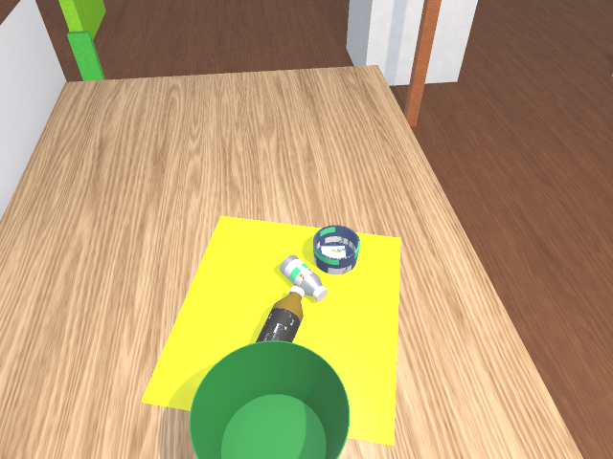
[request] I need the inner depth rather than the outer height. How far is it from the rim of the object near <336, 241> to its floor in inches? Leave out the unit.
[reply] 2
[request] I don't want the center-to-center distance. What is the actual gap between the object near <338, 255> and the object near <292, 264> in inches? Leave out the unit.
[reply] 1
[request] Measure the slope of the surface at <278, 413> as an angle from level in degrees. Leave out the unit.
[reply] 0
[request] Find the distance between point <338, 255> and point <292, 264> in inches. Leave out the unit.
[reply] 5
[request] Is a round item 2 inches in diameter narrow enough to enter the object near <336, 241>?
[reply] Yep
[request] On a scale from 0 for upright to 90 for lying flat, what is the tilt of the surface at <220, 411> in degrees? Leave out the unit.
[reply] 13
